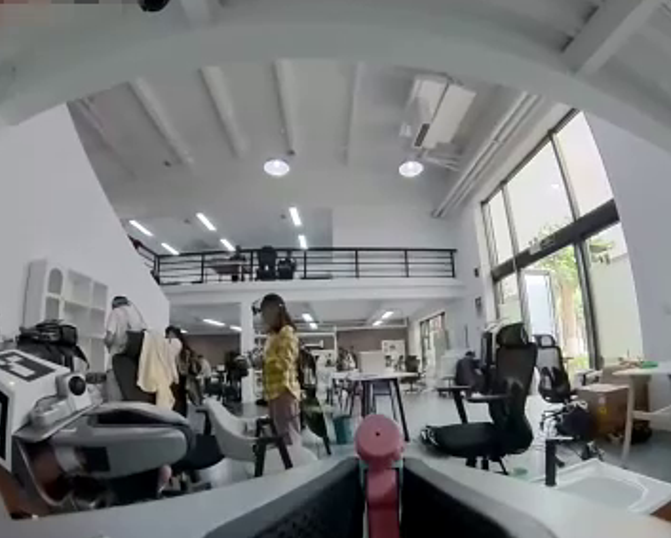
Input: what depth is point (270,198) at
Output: About 7.6 metres
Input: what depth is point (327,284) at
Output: About 6.7 metres
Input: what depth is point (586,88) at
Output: About 1.2 metres
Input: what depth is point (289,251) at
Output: About 7.5 metres
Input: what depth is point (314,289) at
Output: About 6.7 metres
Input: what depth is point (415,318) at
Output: About 7.6 metres
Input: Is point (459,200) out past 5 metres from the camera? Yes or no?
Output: Yes
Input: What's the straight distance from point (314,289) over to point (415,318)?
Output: About 3.0 metres
